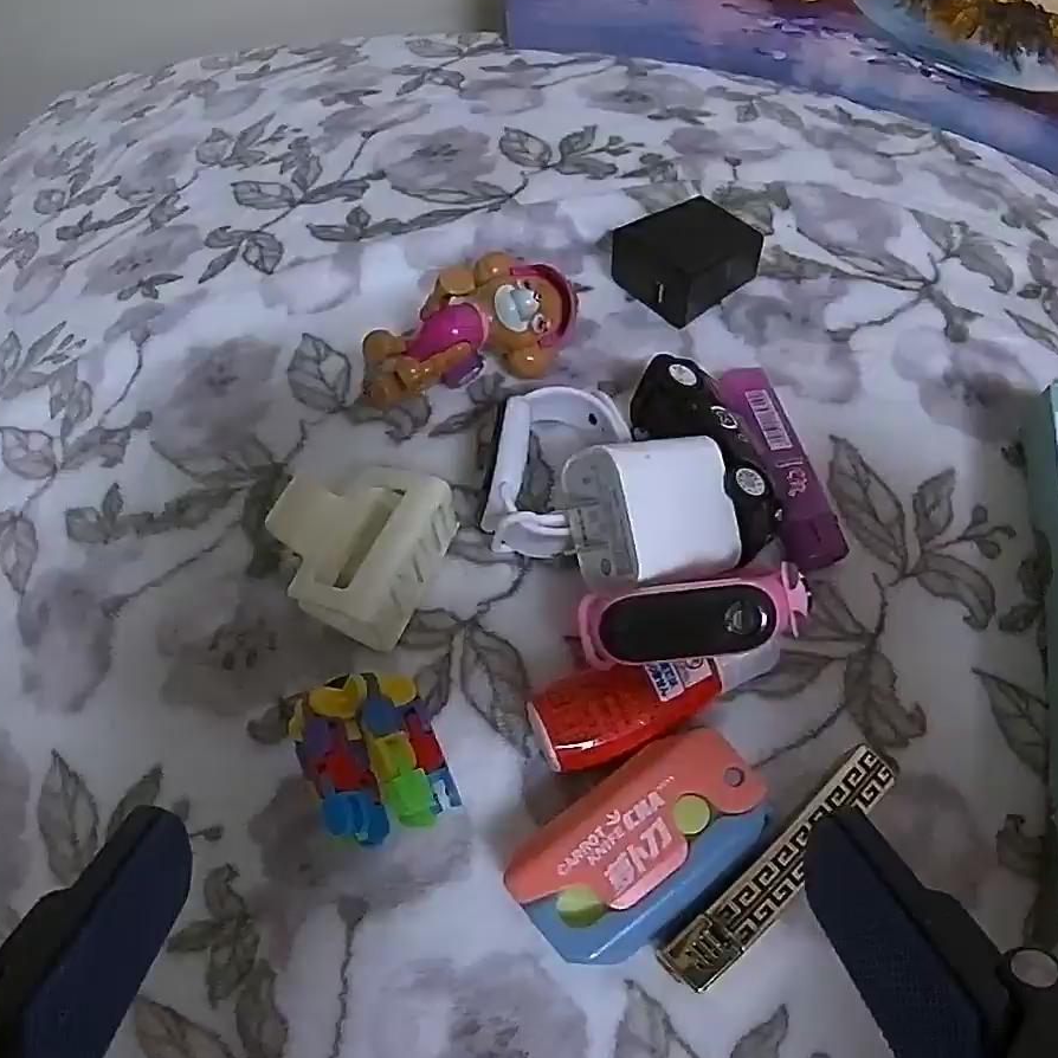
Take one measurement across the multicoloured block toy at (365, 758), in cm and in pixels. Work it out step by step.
Actual size ≈ 3.6 cm
Edges: (309, 781), (434, 731)
Size in pixels = √((434 − 309)² + (781 − 731)²) = 135 px
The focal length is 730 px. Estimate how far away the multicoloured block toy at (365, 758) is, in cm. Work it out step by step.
Distance = focal length × actual size / size in pixels = 730 × 3.6 / 135 = 19.5 cm
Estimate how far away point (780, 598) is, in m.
0.177
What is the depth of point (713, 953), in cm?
16.4
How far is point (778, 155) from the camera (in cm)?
31.4
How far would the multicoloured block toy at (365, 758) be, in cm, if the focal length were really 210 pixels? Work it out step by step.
Distance = focal length × actual size / size in pixels = 210 × 3.6 / 135 = 5.6 cm
